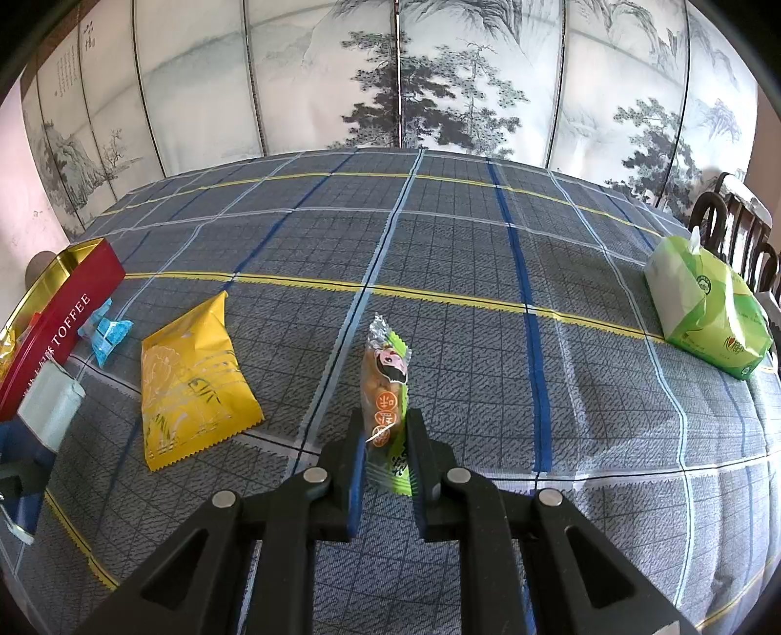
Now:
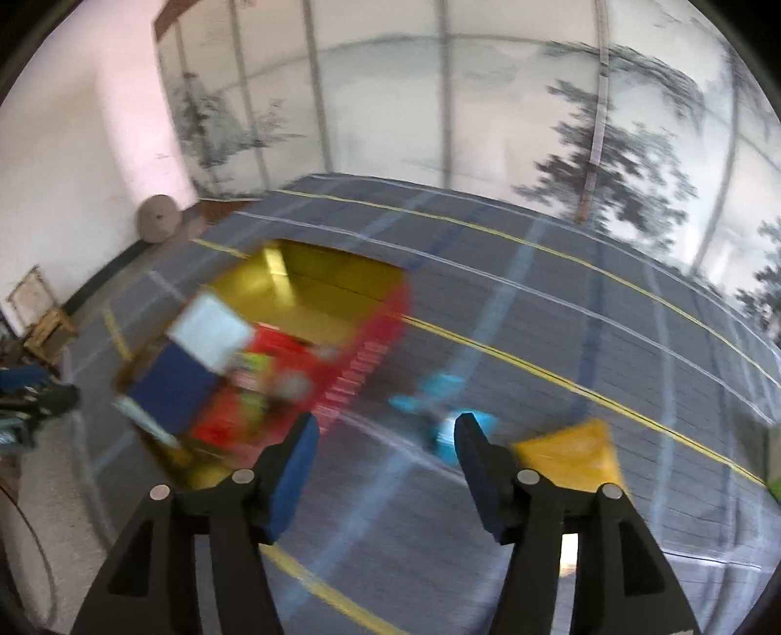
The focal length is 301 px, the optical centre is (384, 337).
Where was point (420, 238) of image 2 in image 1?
[170, 211]
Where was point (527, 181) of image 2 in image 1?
[338, 137]
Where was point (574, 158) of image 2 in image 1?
[376, 99]
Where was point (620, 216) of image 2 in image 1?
[441, 141]
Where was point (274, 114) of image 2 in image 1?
[116, 144]
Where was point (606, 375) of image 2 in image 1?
[279, 253]
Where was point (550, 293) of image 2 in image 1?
[255, 209]
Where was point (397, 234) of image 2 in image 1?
[156, 215]
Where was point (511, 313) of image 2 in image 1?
[203, 238]
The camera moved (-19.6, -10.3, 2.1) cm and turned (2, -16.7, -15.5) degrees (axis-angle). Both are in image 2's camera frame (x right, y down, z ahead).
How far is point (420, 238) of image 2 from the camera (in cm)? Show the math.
In image 1: (170, 211)
Lens distortion: too large to triangulate
Depth ≈ 38.2 cm
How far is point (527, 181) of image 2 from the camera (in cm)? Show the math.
In image 1: (338, 137)
Lens distortion: too large to triangulate
Depth ≈ 77.8 cm
